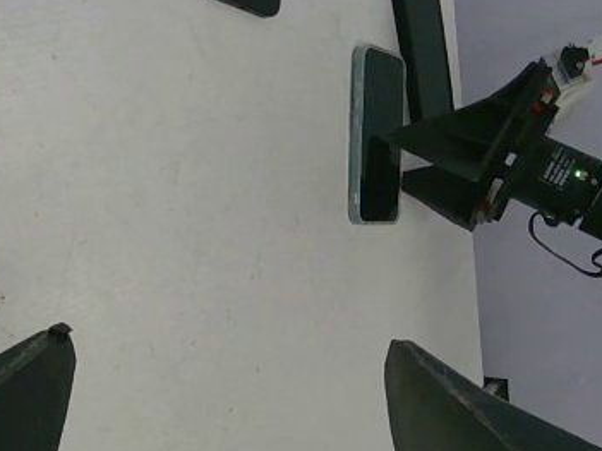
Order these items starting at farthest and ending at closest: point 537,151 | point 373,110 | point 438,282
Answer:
point 438,282 > point 373,110 > point 537,151

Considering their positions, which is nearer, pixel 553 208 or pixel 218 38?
pixel 218 38

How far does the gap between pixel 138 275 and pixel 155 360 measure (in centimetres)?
5.5

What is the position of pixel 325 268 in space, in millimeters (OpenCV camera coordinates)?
(19, 36, 552)

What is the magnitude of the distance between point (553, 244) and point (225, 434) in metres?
0.510

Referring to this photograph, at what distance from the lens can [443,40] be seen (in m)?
0.694

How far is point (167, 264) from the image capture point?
41.0 cm

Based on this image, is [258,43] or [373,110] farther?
[373,110]

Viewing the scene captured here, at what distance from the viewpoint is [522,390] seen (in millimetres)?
892

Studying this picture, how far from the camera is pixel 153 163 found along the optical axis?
399mm

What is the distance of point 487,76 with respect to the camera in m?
0.790

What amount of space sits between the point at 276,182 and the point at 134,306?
0.510 feet

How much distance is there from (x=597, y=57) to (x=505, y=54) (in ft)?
0.686

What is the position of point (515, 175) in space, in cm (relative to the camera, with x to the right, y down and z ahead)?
(16.5, -3.7, 53.9)

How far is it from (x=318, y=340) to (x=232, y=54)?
23.4cm

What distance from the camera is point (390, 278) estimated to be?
64.1 centimetres

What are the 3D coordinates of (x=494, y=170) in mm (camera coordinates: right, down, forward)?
(148, -41, 537)

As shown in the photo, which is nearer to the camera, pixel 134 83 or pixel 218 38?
pixel 134 83

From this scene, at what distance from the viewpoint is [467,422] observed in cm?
9.6

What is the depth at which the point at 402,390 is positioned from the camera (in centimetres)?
13.5

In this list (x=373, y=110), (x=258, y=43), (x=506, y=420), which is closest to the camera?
(x=506, y=420)

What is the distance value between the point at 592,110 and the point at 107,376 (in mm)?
595

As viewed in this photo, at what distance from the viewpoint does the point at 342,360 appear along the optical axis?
576mm
